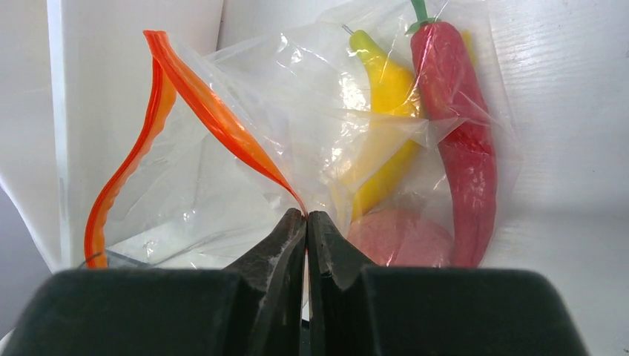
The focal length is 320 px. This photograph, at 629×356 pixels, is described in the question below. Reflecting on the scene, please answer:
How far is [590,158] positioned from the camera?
165 millimetres

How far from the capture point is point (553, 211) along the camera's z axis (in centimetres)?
17.8

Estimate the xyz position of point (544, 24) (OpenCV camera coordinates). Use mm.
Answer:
(124, -81, 168)

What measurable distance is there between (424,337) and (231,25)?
1.096 ft

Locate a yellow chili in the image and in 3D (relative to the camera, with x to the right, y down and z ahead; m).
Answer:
(383, 126), at (0.047, -0.033, 0.210)

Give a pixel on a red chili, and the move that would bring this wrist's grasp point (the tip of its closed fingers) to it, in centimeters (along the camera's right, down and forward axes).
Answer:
(460, 133), offset (9.1, -4.4, 4.0)

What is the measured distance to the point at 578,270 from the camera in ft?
0.576

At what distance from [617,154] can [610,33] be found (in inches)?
2.32

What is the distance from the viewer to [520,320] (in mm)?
30

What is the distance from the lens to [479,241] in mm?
196

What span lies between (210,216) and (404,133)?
237 millimetres

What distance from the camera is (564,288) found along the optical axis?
181 millimetres

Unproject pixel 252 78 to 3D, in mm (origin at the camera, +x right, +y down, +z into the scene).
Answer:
(-55, -90, 294)

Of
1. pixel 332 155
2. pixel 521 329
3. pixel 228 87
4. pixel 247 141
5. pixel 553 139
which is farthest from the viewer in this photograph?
pixel 228 87

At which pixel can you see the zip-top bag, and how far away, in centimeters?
(222, 200), 34.5 centimeters

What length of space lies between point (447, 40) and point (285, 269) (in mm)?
167

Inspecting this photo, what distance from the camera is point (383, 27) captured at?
0.724ft

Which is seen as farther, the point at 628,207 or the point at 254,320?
the point at 628,207

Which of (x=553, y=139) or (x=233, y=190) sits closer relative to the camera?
(x=553, y=139)

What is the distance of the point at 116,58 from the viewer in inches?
9.20
